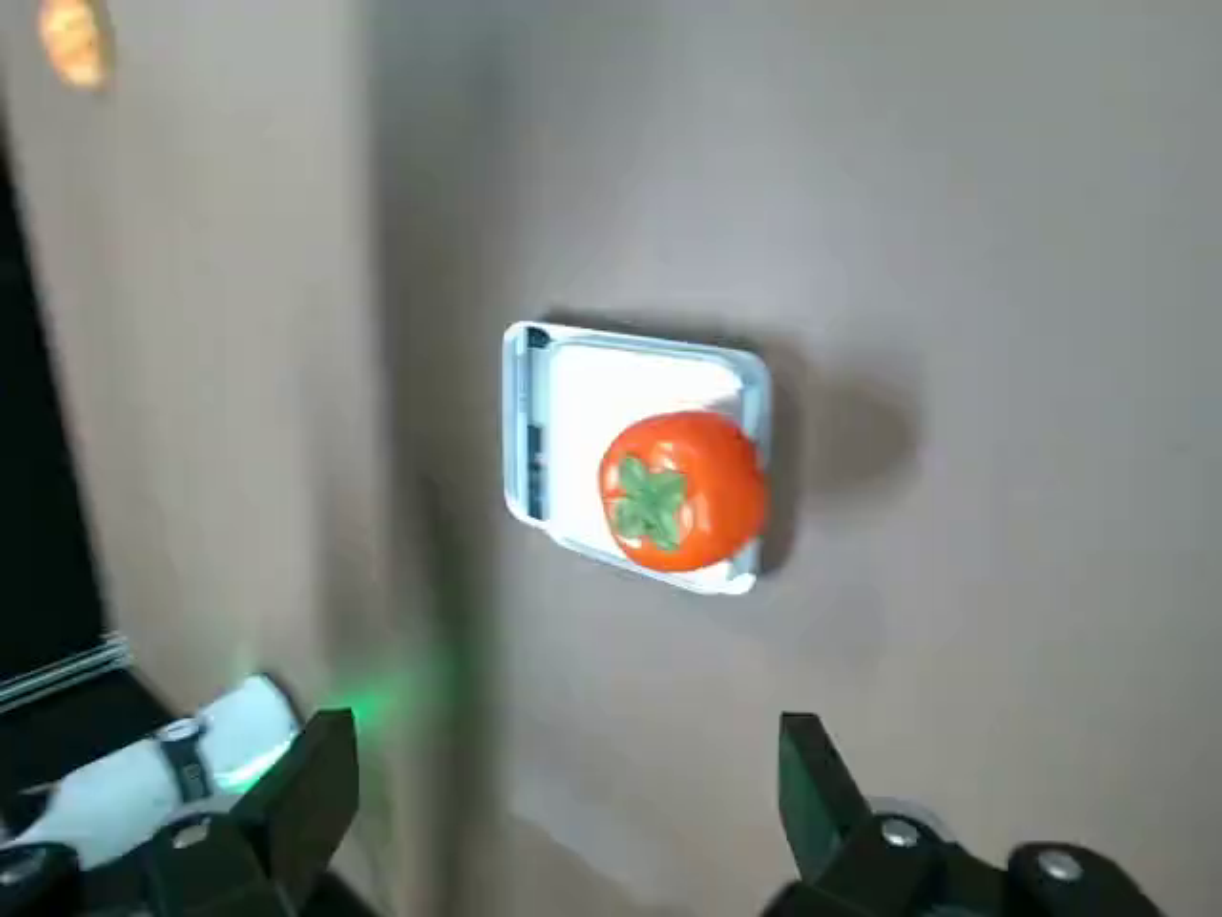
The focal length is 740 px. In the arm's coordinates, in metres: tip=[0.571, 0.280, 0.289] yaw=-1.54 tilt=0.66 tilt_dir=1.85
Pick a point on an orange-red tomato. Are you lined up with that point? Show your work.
Orange-red tomato: at (680, 491)
Where the gripper would land if lowered straight down: (935, 450)
Offset right in the picture ~ -0.087 m
Offset up in the picture ~ -0.012 m
Picture right, in the arm's axes = (cos(yaw), sin(yaw)) = (cos(-1.54), sin(-1.54)) = (0.031, -1.000)
Picture up, in the arm's axes = (-sin(yaw), cos(yaw)) = (1.000, 0.031)
Move = offset right * picture right + offset up * picture up = -0.087 * (0.031, -1.000) + (-0.012) * (1.000, 0.031) = (-0.015, 0.087) m
Target = tip + move = (0.571, 0.280) + (-0.015, 0.087) = (0.556, 0.367) m
Length of the move = sqrt((-0.015)**2 + 0.087**2) = 0.088 m
Lined up (within 0.02 m)? 0.088 >= 0.02, so no
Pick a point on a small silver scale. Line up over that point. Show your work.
Small silver scale: at (611, 398)
Where the gripper would land if lowered straight down: (935, 450)
Offset right in the picture ~ -0.176 m
Offset up in the picture ~ 0.013 m
Picture right, in the arm's axes = (cos(yaw), sin(yaw)) = (cos(-1.54), sin(-1.54)) = (0.031, -1.000)
Picture up, in the arm's axes = (-sin(yaw), cos(yaw)) = (1.000, 0.031)
Move = offset right * picture right + offset up * picture up = -0.176 * (0.031, -1.000) + 0.013 * (1.000, 0.031) = (0.008, 0.176) m
Target = tip + move = (0.571, 0.280) + (0.008, 0.176) = (0.579, 0.456) m
Length of the move = sqrt(0.008**2 + 0.176**2) = 0.176 m
Already lined up (within 0.02 m)? 0.176 >= 0.02, so no
